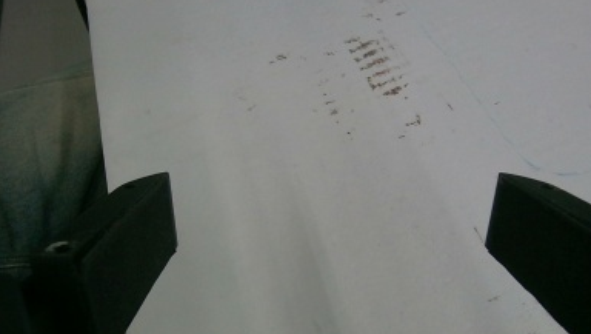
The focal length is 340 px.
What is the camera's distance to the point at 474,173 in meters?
0.247

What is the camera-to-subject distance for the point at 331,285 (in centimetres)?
21.7

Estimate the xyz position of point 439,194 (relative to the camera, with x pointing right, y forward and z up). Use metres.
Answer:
(0.104, 0.241, -0.020)

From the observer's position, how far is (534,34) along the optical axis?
30.2 centimetres

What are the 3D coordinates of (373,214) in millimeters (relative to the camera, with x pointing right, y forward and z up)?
(55, 236, -34)

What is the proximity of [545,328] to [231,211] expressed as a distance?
21.4 cm

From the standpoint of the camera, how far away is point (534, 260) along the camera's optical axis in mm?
80

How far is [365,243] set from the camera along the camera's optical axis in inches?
8.97

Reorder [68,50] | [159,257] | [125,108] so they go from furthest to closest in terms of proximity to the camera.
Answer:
1. [68,50]
2. [125,108]
3. [159,257]

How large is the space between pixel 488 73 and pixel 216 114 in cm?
23.6

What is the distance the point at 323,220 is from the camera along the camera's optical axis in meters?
0.236

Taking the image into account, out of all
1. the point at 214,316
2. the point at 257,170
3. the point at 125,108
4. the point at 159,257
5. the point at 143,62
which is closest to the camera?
the point at 159,257

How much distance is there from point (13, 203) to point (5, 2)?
134.8cm

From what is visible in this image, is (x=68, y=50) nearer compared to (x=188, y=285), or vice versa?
(x=188, y=285)

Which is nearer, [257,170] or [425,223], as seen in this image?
[425,223]

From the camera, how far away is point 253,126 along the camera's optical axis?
27.1 centimetres

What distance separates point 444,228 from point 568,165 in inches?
4.42

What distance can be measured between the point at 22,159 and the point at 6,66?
40.54 inches

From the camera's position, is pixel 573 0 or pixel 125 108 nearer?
pixel 125 108

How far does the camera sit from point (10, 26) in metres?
1.207

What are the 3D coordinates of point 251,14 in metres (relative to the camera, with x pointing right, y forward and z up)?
(-0.043, 0.326, 0.149)

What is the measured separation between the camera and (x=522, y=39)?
300 millimetres

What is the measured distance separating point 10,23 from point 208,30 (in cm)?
135.7
